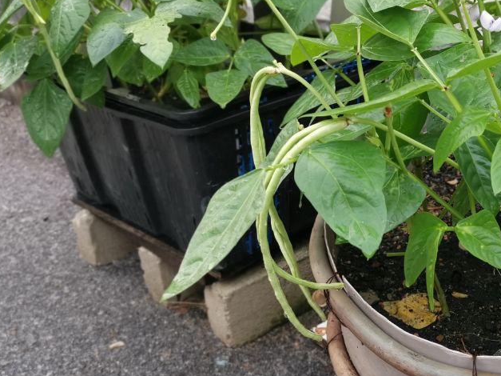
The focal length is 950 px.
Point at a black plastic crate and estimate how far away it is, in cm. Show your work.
Position in the image: (175, 164)
Edge pixels: (60, 147), (292, 182)
Size in the image = √((292 − 60)² + (182 − 147)²) = 235 px
Actual size ≈ 38.6 cm
Distance = focal length × actual size / size in the image = 950 × 38.6 / 235 = 156.0 cm
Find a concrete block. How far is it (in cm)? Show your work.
Position in the image: (249, 303)
Edge pixels: (210, 325), (310, 270)
Size in the image = √((310 − 210)² + (325 − 270)²) = 114 px
Actual size ≈ 19.1 cm
Distance = focal length × actual size / size in the image = 950 × 19.1 / 114 = 159.2 cm
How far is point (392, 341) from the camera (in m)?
1.039
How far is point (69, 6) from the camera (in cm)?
133.4
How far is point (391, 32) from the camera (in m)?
1.013
